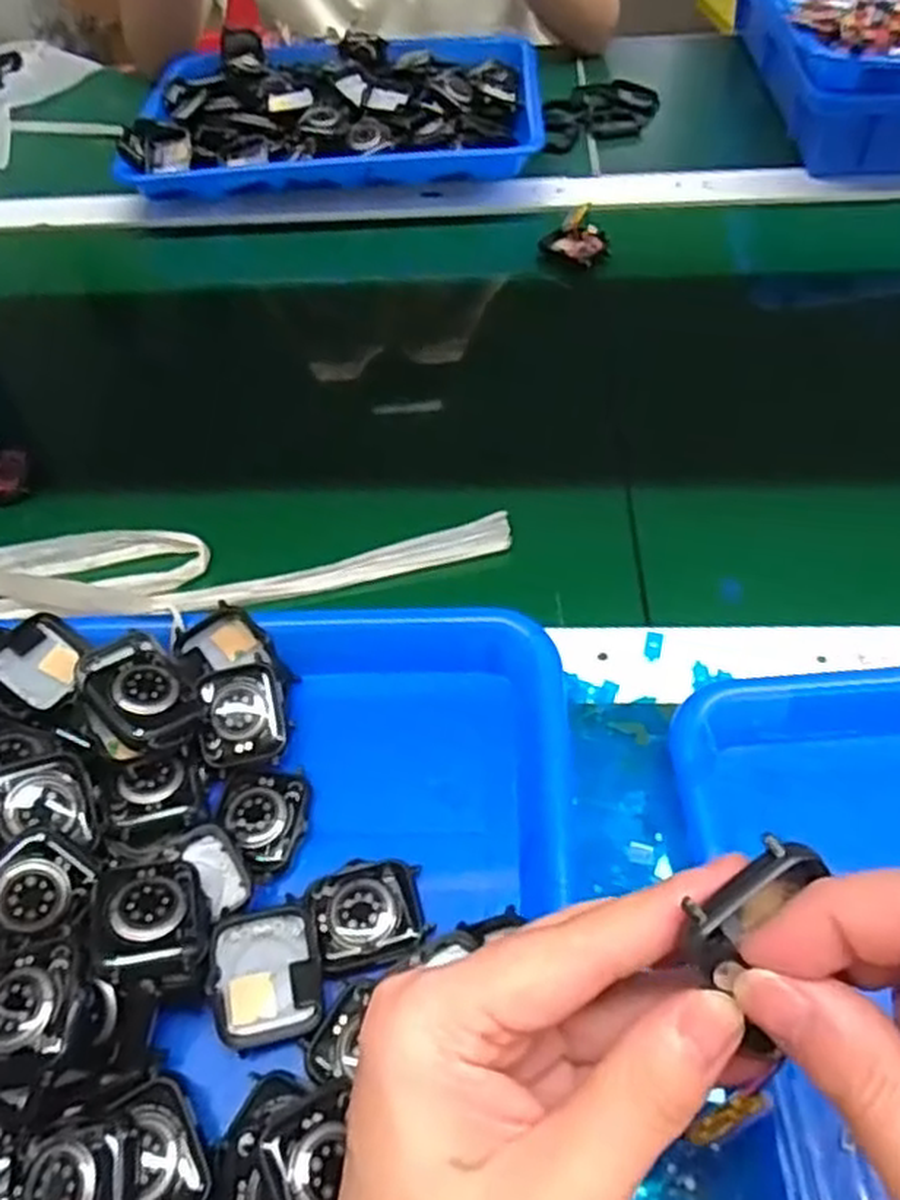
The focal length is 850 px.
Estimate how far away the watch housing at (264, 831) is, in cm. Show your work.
Edge pixels: (264, 770), (264, 880)
Actual size ~ 4.4 cm
Size in the image = 880 - 770 = 110 px
Depth = focal length * actual size / size in the image = 850 * 4.4 / 110 = 34.0 cm
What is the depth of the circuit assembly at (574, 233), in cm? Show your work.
Edge pixels: (540, 253), (590, 207)
Actual size ~ 4.8 cm
Size in the image = sqrt((590 - 540)**2 + (253 - 207)**2) = 68 px
Depth = focal length * actual size / size in the image = 850 * 4.8 / 68 = 60.0 cm
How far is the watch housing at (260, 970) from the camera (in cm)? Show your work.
Edge pixels: (266, 911), (266, 1046)
Actual size ~ 4.8 cm
Size in the image = 1046 - 911 = 135 px
Depth = focal length * actual size / size in the image = 850 * 4.8 / 135 = 30.2 cm
